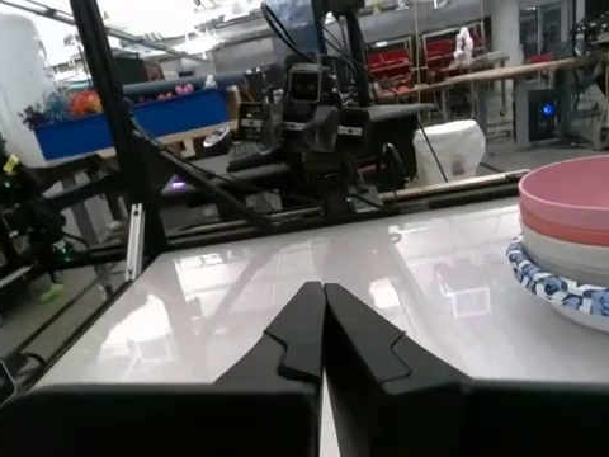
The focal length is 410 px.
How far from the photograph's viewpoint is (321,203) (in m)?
0.789

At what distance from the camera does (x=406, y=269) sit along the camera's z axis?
544 mm

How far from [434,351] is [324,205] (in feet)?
1.429

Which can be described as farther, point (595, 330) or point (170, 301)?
point (170, 301)

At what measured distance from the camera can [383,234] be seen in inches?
26.88

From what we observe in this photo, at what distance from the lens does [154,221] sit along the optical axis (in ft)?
2.583

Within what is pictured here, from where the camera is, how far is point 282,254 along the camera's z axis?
0.683 meters

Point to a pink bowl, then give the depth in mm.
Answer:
[605, 191], 431 mm

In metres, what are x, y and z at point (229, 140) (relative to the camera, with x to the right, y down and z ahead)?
(-0.427, -0.495, 2.298)

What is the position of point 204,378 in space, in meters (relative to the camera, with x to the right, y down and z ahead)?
(-0.100, 0.150, 0.404)

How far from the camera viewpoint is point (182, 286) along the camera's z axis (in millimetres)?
631

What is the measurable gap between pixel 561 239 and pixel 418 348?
13.94 inches

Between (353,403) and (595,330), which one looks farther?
(595,330)

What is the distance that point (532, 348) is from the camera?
1.178 feet

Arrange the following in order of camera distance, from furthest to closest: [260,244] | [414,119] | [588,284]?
1. [414,119]
2. [260,244]
3. [588,284]

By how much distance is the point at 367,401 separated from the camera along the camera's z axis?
6.6 cm

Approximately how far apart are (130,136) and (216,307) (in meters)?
0.395

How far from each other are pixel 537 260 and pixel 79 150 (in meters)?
2.712
